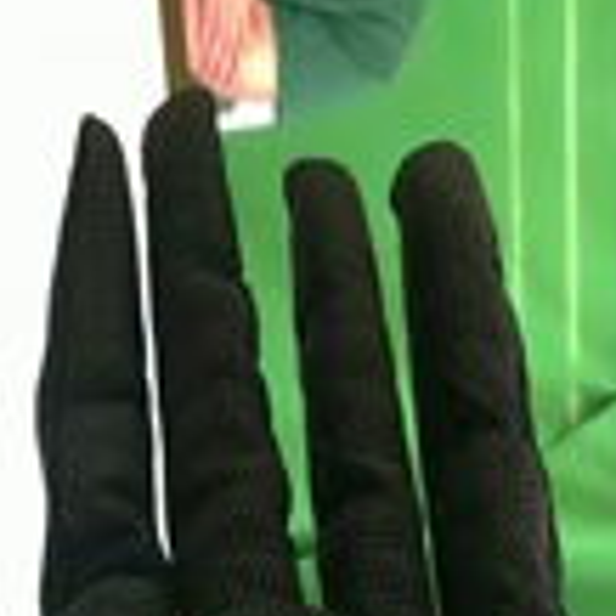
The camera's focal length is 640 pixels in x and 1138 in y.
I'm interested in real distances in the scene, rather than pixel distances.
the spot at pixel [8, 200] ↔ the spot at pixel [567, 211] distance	1.28 m.
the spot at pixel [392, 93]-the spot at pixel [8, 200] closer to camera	The spot at pixel [8, 200].
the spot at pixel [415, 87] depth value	1.36 m.
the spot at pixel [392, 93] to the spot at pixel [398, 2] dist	0.46 m.
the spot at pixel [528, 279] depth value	1.38 m.
